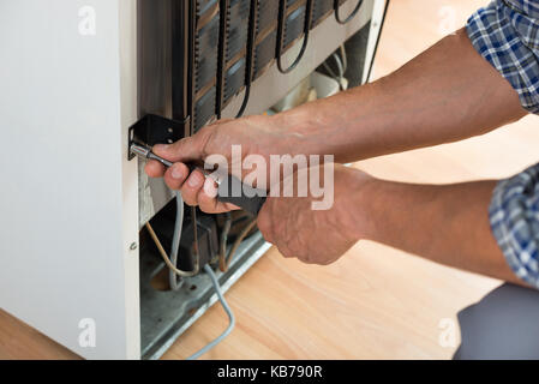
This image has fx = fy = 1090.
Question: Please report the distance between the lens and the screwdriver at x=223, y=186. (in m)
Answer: Looks like 1.040 meters.

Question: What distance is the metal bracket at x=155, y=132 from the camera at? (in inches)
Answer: Its depth is about 40.2 inches.

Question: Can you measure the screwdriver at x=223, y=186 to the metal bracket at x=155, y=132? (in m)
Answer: It's about 0.083 meters.

